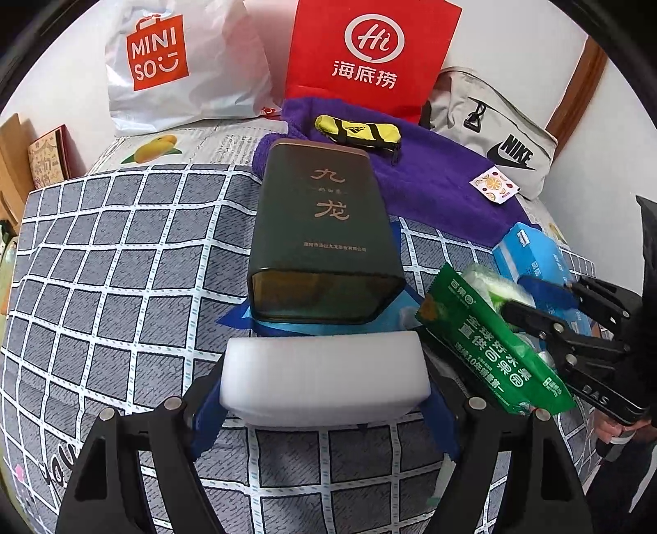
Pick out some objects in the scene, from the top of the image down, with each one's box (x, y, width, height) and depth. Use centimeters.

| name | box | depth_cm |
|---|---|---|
| beige Nike bag | [430, 67, 127, 133] | 30.9 |
| purple towel | [253, 97, 277, 150] | 27.8 |
| yellow black pouch | [315, 115, 86, 50] | 27.4 |
| white playing card | [470, 166, 49, 38] | 30.5 |

